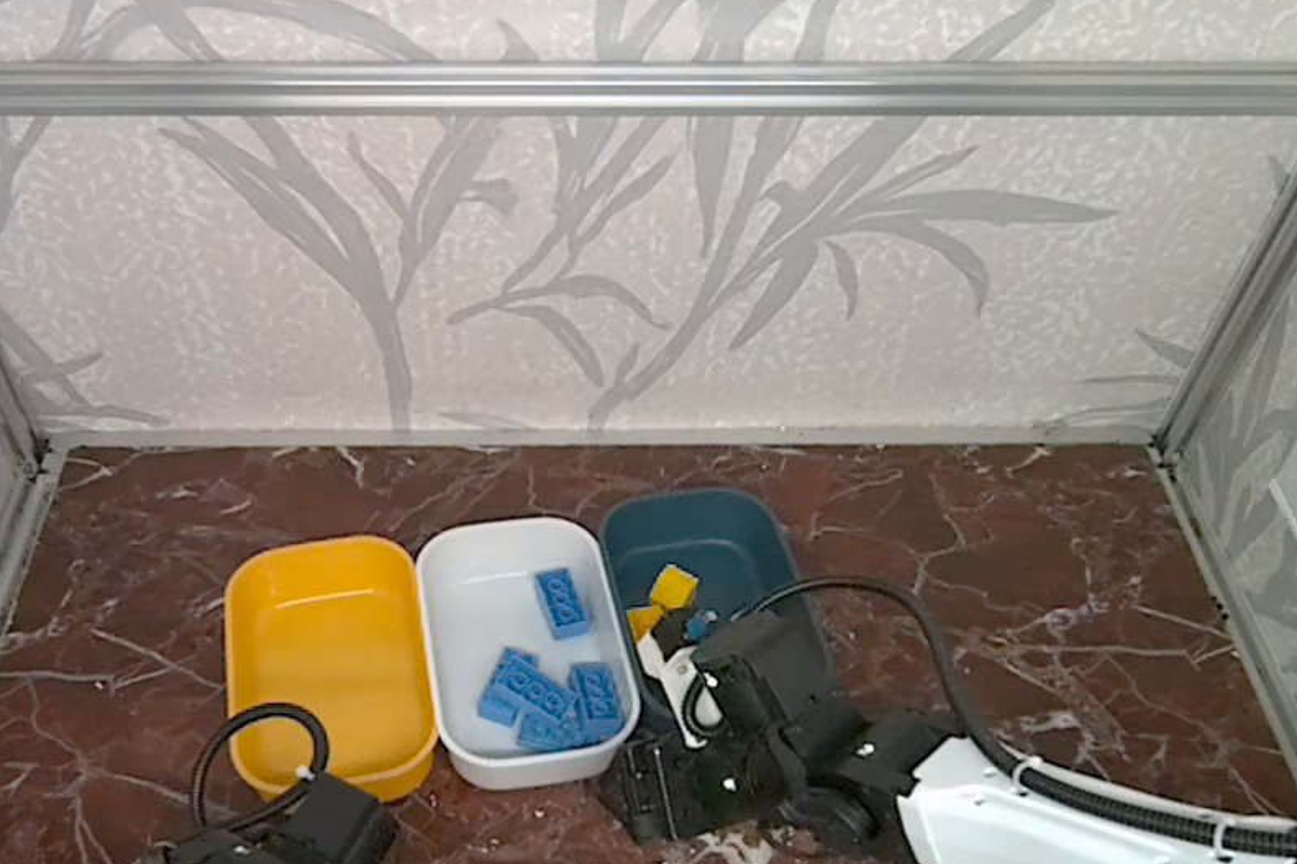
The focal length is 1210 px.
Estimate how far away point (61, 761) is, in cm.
99.6
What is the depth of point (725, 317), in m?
1.170
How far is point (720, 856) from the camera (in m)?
0.945
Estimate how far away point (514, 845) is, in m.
0.954
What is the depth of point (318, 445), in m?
1.234
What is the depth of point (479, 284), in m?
1.134
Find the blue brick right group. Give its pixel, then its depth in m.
(561, 597), 1.074 m
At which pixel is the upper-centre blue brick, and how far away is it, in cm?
(537, 732), 100.4 cm
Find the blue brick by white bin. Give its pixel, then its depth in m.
(596, 687), 1.009 m
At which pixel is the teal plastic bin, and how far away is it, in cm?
(738, 545), 112.5 cm
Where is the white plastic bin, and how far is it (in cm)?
(481, 597), 109.4 cm
